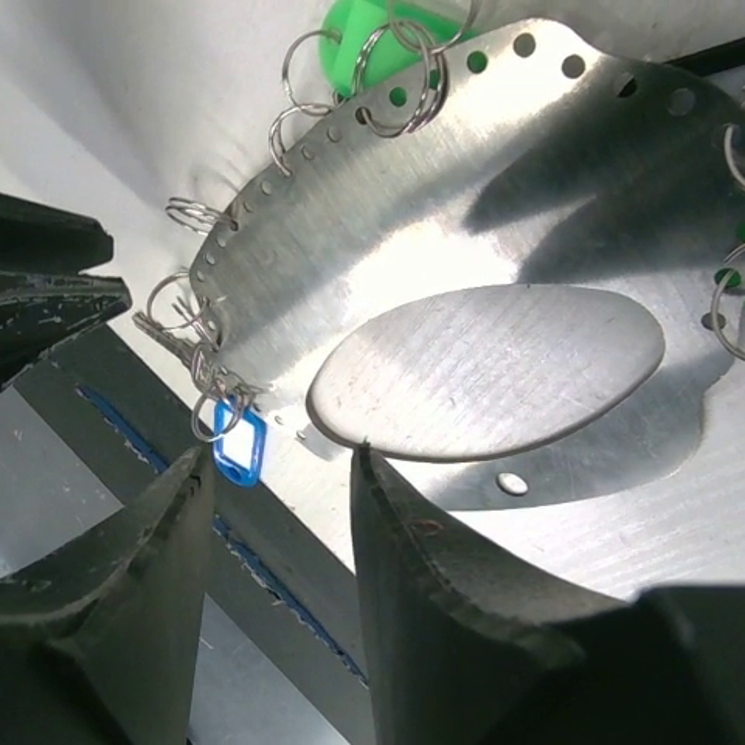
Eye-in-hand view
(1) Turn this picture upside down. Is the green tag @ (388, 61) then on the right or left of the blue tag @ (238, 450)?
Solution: left
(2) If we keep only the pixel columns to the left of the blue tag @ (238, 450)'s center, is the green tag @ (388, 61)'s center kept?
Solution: no
